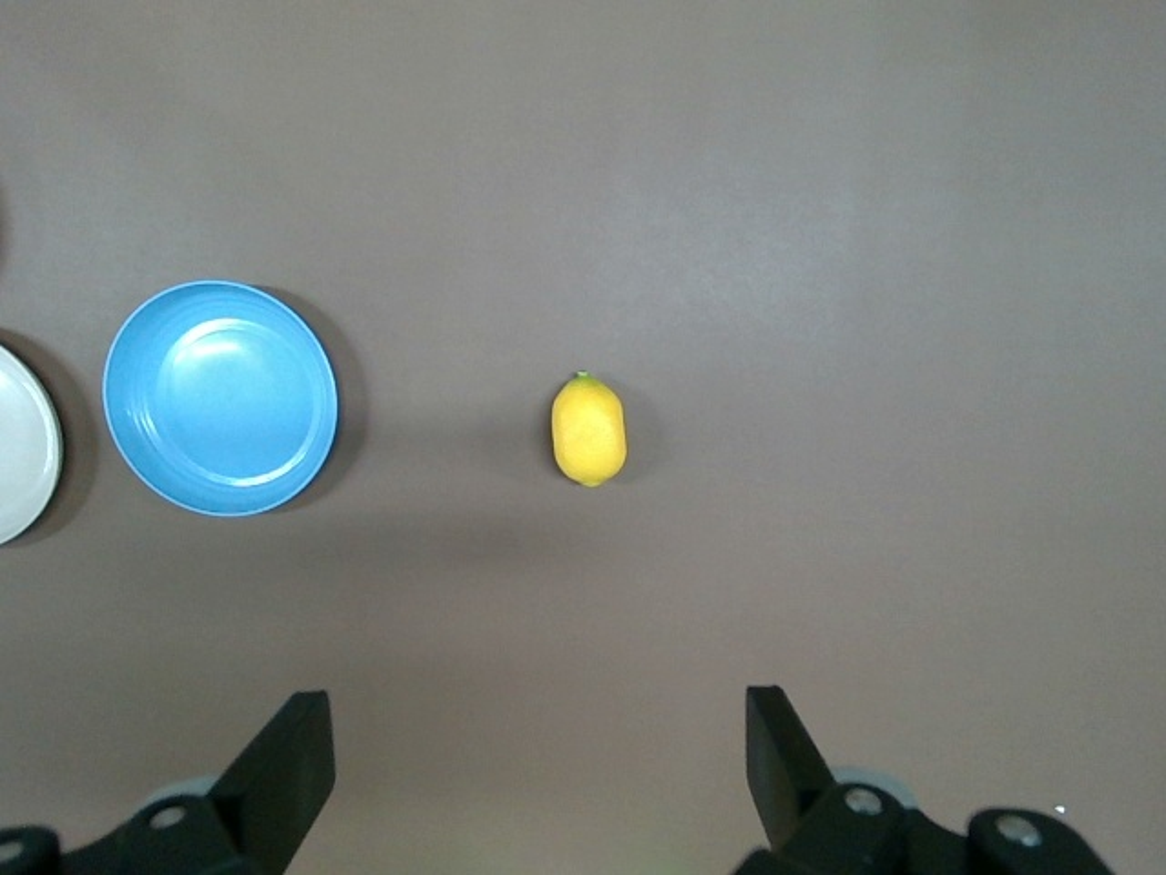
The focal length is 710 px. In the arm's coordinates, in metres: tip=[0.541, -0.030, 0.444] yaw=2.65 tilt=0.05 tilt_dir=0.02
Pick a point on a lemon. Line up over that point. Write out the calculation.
Lemon: at (589, 436)
Spot straight below the gripper: (590, 448)
Gap right in the image ≈ -0.001 m
Gap up in the image ≈ 0.008 m
Image right, in the arm's axes = (cos(yaw), sin(yaw)) = (cos(2.65), sin(2.65)) = (-0.882, 0.472)
Image up, in the arm's axes = (-sin(yaw), cos(yaw)) = (-0.472, -0.882)
Move = gap right * image right + gap up * image up = -0.001 * (-0.882, 0.472) + 0.008 * (-0.472, -0.882) = (-0.003, -0.008) m
New position = tip + move = (0.541, -0.030) + (-0.003, -0.008) = (0.538, -0.038) m
Distance to move = sqrt((-0.003)^2 + (-0.008)^2) = 0.009 m
Lined up before moving (within 0.02 m)? 0.009 < 0.02, so yes
